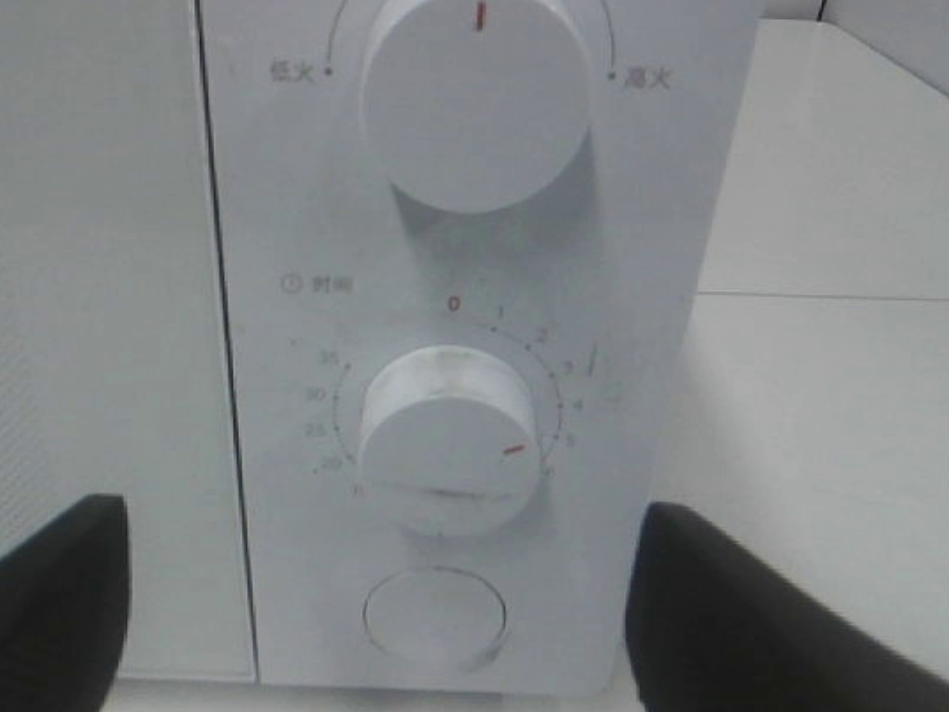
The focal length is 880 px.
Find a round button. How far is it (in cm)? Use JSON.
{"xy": [435, 613], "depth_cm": 21.9}
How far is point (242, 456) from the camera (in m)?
0.195
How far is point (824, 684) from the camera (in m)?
0.079
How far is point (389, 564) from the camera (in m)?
0.211
